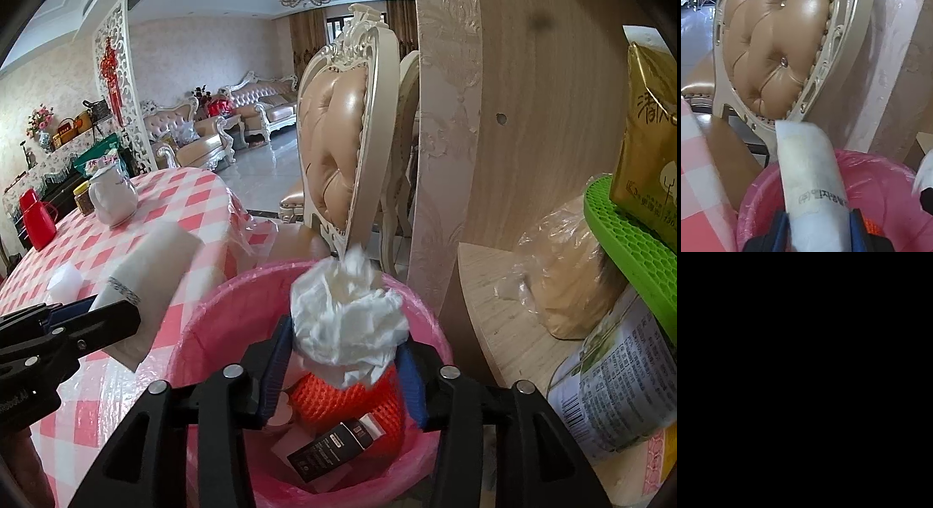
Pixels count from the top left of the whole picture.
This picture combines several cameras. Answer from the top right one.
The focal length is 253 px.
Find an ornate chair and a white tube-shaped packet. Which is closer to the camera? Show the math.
Ornate chair: pixel (786, 37), depth ≈ 44.2 cm
White tube-shaped packet: pixel (814, 197), depth ≈ 11.8 cm
Depths: 11.8 < 44.2
Answer: white tube-shaped packet
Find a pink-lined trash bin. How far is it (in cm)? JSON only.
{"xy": [896, 181], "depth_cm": 32.0}
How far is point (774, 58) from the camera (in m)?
0.489
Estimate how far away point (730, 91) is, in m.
0.718
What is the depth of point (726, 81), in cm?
71.4
